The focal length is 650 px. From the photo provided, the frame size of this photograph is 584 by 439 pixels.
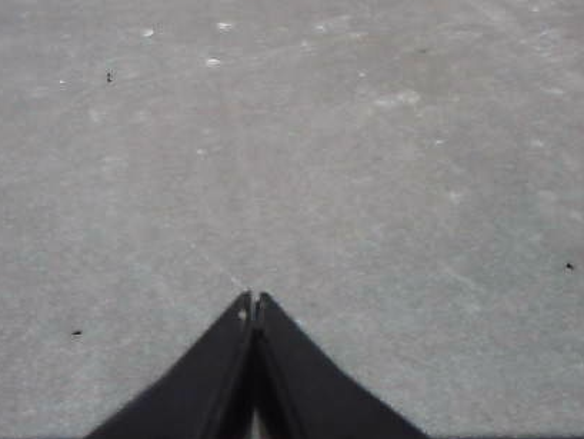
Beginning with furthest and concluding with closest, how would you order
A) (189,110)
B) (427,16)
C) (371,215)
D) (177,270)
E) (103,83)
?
(427,16) > (103,83) > (189,110) > (371,215) > (177,270)

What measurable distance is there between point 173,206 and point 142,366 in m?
0.105

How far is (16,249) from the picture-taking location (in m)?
0.311

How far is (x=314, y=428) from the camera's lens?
82 mm

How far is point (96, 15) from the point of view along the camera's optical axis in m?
0.561

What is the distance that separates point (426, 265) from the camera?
0.301 m

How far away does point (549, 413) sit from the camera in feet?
0.786

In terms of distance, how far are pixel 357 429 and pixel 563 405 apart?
188 mm

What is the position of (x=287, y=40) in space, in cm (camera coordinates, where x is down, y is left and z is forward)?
(-14.2, 0.3, 51.0)

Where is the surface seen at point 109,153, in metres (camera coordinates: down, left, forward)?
(-0.039, 0.109, 0.381)

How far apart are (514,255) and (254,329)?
22.2 centimetres

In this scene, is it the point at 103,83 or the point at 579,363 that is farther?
the point at 103,83

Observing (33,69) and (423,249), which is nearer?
(423,249)

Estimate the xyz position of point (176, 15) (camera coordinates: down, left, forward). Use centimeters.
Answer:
(-18.0, 10.2, 55.7)

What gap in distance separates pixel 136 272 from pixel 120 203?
0.058 meters

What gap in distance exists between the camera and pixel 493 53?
0.483m

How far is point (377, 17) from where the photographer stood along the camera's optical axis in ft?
1.776

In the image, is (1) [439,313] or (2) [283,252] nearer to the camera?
(1) [439,313]

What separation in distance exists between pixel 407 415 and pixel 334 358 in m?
0.035

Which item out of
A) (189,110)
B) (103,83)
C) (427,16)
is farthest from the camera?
(427,16)

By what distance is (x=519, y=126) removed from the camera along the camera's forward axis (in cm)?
39.9

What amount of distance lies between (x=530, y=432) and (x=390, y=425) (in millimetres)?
171

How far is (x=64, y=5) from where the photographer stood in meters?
0.582
